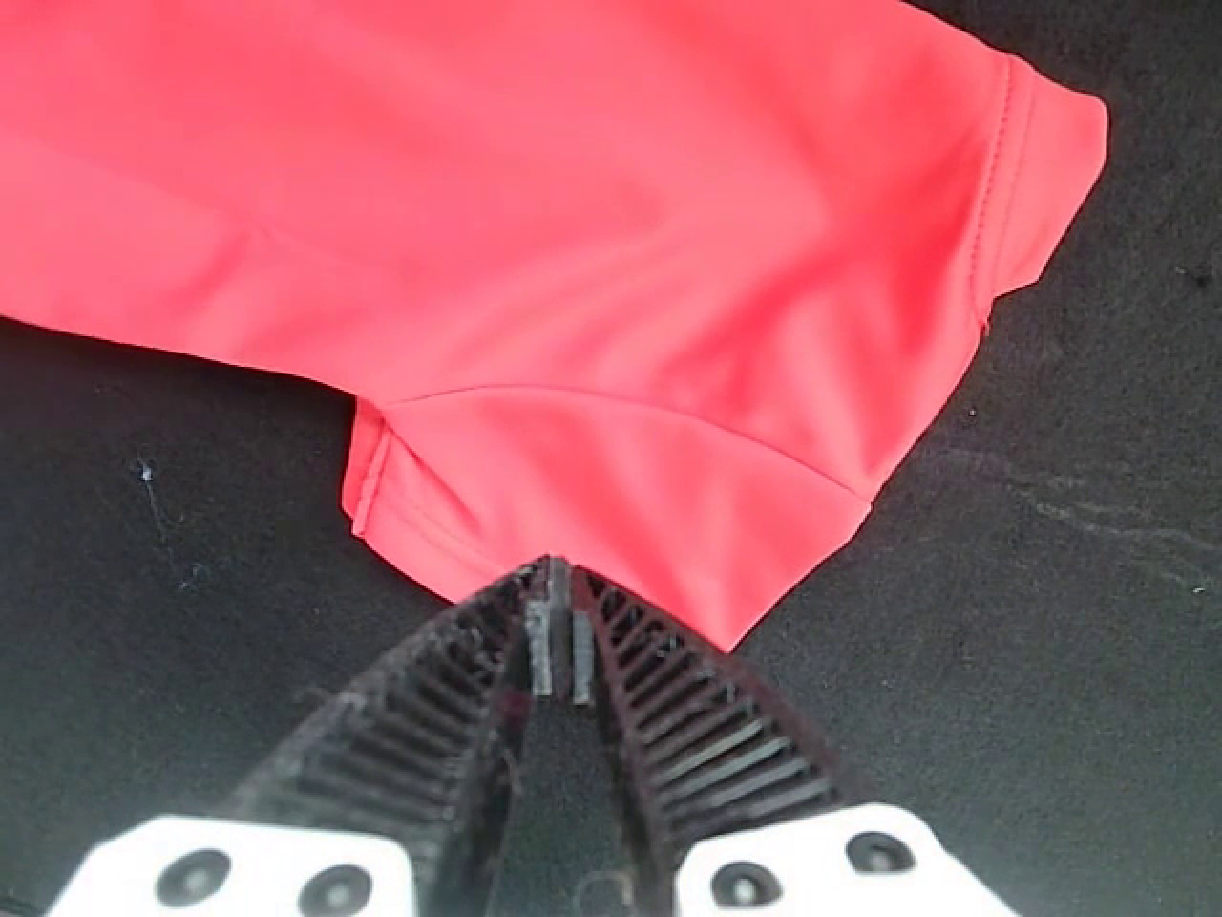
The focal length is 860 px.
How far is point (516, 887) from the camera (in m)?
0.289
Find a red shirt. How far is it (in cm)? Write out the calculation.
Location: (646, 272)
Edge pixels: (39, 323), (984, 323)
Apparent span = 984 - 39 = 945 px
Real span ~ 26.6 cm
Depth = focal length * real span / apparent span = 860 * 26.6 / 945 = 24.2 cm
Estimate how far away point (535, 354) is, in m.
0.234
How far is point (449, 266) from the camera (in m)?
0.231
